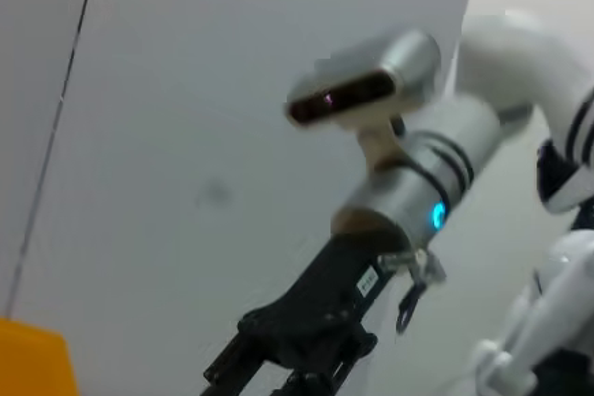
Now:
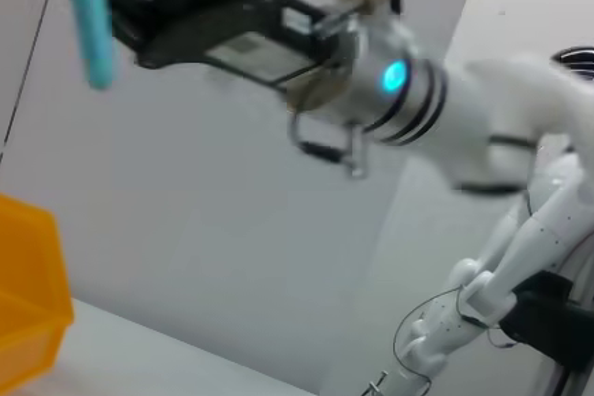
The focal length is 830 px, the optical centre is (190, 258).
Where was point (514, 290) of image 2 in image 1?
[533, 369]
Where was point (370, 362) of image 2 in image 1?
out of view
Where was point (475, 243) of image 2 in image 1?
[492, 324]
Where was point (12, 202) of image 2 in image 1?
[24, 326]
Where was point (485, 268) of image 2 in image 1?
[503, 349]
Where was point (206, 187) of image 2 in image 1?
[210, 294]
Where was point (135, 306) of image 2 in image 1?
out of view
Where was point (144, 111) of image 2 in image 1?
[146, 226]
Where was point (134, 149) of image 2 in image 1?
[140, 262]
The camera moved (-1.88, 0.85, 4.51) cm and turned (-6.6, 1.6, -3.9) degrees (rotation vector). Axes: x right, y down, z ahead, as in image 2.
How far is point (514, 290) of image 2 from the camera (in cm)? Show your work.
Same point in image 1: (533, 369)
Lens distortion: small
With the camera's turn undone = (533, 369) rotated by (6.6, -1.6, 3.9) degrees = (498, 294)
Disparity in x = 498 - 514 = -16 px
Pixels from centre = 498 - 190 = 308 px
Depth = (focal length · move right - pixels from centre · move ahead) / disparity = (830 · (-1.88) - 308 · 4.51) / (-16) = (-1560.4 - 1389.08) / (-16) = -2949.48 / (-16) = 184.3 cm
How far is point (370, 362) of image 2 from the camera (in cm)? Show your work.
Same point in image 1: out of view, so can't triangulate
Depth by eye ≈ 245.4 cm
